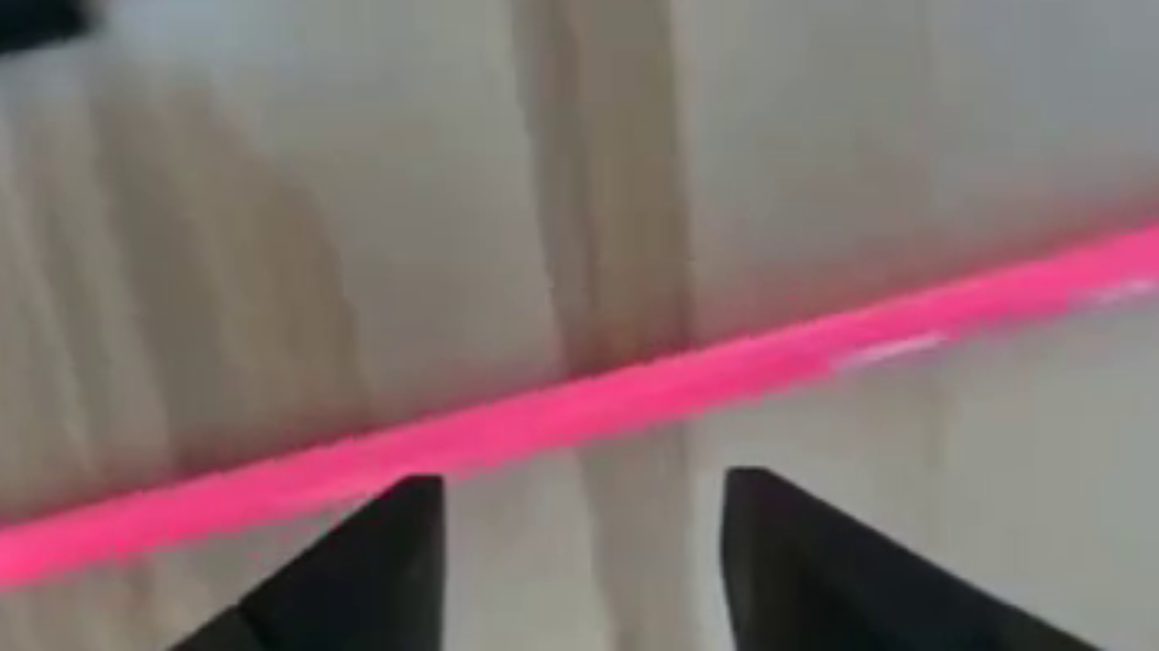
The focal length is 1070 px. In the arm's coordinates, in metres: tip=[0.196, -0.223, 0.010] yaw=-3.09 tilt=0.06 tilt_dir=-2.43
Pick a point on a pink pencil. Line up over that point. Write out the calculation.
Pink pencil: at (582, 394)
Spot straight below the gripper: (572, 456)
Offset right in the image: about 0.000 m
Offset up in the image: about 0.008 m
Image right, in the arm's axes = (cos(yaw), sin(yaw)) = (cos(-3.09), sin(-3.09)) = (-0.999, -0.052)
Image up, in the arm's axes = (-sin(yaw), cos(yaw)) = (0.052, -0.999)
Move = offset right * image right + offset up * image up = 0.000 * (-0.999, -0.052) + 0.008 * (0.052, -0.999) = (0.000, -0.008) m
Goal = tip + move = (0.196, -0.223) + (0.000, -0.008) = (0.196, -0.231) m
Length of the move = sqrt(0.000^2 + (-0.008)^2) = 0.008 m
Lined up before the move (within 0.02 m)? 0.008 < 0.02, so yes
